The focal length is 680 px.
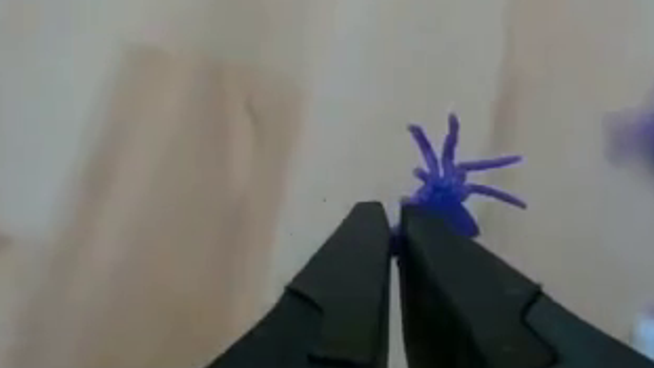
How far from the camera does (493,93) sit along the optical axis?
6.30 inches

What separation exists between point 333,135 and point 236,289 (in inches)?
1.55

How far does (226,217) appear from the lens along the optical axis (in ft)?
0.480

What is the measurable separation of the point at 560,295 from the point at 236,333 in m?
0.069

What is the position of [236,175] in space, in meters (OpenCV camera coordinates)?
(-0.020, -0.002, 0.149)

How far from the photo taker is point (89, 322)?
5.44 inches

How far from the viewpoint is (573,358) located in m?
0.063

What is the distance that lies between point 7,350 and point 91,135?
0.046m

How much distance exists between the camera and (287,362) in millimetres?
62

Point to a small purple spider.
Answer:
[451, 181]

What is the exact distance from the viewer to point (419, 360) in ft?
0.300

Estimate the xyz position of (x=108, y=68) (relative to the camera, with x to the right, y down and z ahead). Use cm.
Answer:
(-4.9, -2.6, 15.2)

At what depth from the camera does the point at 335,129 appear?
0.505ft

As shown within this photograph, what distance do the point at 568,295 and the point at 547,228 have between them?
1.5 cm

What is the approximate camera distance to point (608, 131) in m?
0.160
